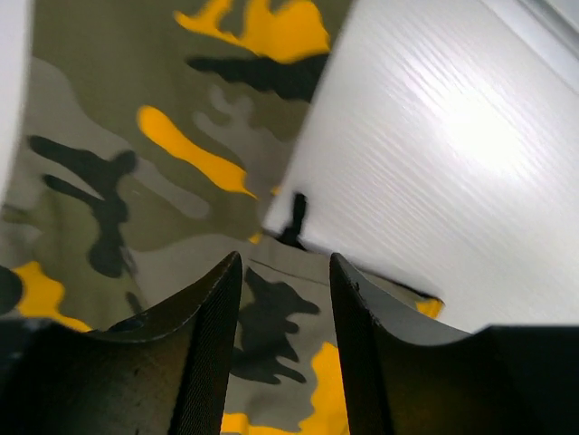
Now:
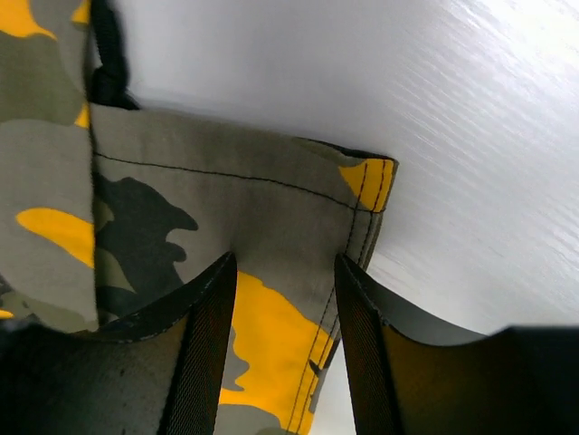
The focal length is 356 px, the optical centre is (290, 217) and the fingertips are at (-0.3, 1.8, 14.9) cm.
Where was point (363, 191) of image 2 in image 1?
[424, 311]
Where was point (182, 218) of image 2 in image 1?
[309, 307]
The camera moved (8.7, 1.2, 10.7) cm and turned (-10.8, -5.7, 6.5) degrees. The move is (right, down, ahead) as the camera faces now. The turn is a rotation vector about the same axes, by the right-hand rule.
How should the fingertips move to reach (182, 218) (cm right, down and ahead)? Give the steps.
In image 1: (309, 307)
Lens distortion: small
Corrected for the turn = (309, 307) rotated by (10.8, 5.7, -6.5) degrees = (350, 234)
Shift in x = 350 - 182 = 168 px
Pixels from centre = 350 - 290 = 60 px
Depth = (focal length * move right - pixels from centre * move ahead) / shift = (356 * 8.7 - 60 * 10.7) / 168 = (3097.2 - 642) / 168 = 2455.2 / 168 = 14.6 cm
Right of the camera = (x - centre x) * depth / focal length = (182 - 290) * 14.6 / 356 = -4.4 cm
Down from the camera = (y - centre y) * depth / focal length = (218 - 217) * 14.6 / 356 = 0.0 cm
Offset = (right, down, depth) - fingertips = (-4.4, 0.0, 14.6) - (-0.3, 1.8, 14.9) = (-4.1, -1.8, -0.3) cm
Between the fingers? maybe
